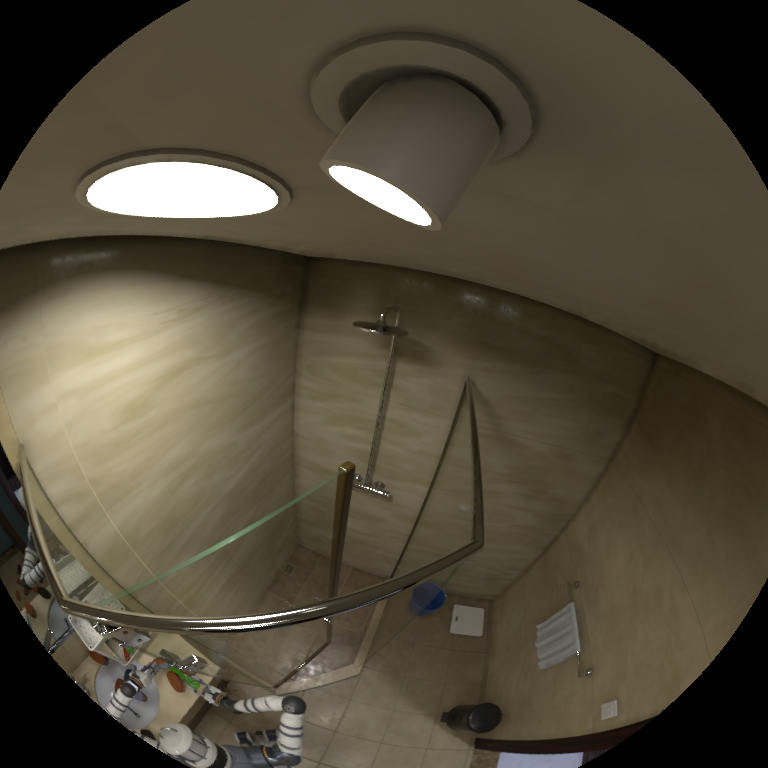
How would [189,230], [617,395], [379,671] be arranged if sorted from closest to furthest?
[189,230] → [617,395] → [379,671]

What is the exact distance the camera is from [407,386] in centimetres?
127.7

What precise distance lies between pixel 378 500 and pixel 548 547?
1314 millimetres

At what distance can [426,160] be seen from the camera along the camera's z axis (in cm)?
7.5

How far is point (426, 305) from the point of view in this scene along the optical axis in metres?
1.131

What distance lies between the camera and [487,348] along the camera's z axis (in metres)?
1.113

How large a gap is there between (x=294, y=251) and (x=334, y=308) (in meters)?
0.359

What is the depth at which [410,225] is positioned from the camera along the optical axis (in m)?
0.360

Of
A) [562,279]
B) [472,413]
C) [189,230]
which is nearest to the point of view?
[562,279]

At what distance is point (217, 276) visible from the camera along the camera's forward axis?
71.5 centimetres

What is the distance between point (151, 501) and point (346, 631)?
1762 millimetres

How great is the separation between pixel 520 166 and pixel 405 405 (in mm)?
1225

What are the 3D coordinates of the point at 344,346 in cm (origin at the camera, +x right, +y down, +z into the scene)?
(-20.2, -19.1, 130.4)

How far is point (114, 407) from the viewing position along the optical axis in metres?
0.440

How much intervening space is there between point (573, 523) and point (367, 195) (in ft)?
6.324

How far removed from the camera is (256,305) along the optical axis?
966 mm

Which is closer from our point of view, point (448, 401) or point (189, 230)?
point (189, 230)

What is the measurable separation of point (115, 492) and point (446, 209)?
3.307ft

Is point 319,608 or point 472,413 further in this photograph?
point 472,413

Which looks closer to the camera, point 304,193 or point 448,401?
point 304,193

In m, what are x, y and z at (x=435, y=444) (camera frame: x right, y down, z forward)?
(0.274, 0.322, 1.334)

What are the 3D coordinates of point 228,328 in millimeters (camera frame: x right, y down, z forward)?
(-592, -211, 850)

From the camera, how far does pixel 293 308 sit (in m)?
1.237
